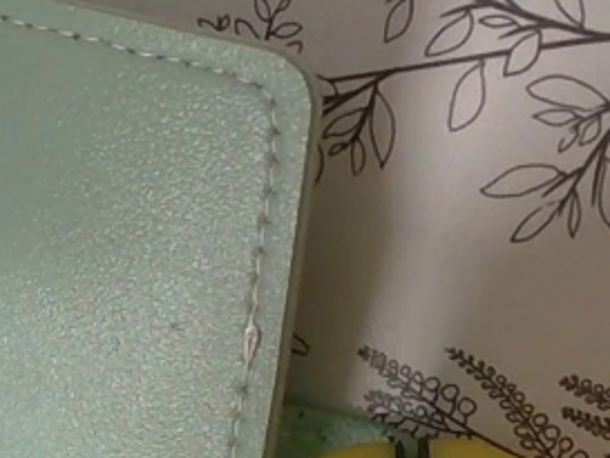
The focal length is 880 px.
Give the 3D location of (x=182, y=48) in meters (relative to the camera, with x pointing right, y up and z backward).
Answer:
(-0.012, 0.018, -0.085)

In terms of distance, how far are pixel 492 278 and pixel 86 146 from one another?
44mm

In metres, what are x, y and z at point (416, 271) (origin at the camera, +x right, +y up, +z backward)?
(0.012, -0.004, -0.094)

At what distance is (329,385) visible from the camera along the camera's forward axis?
10.1 cm

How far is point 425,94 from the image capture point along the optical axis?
8.9cm

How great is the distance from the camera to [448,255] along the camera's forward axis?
0.092 m

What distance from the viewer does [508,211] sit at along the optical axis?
88 millimetres

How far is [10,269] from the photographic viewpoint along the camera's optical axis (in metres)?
0.098

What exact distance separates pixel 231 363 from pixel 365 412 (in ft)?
0.062

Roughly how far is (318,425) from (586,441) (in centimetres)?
3.0

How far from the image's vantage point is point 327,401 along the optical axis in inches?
4.00

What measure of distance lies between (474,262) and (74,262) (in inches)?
1.64

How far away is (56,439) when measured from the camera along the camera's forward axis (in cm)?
10.0

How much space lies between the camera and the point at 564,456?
9.2 centimetres

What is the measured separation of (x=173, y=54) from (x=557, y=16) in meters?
0.038

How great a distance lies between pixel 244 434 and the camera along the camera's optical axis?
0.091m

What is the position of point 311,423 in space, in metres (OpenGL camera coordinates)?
(0.001, -0.022, -0.102)

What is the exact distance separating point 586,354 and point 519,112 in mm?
26
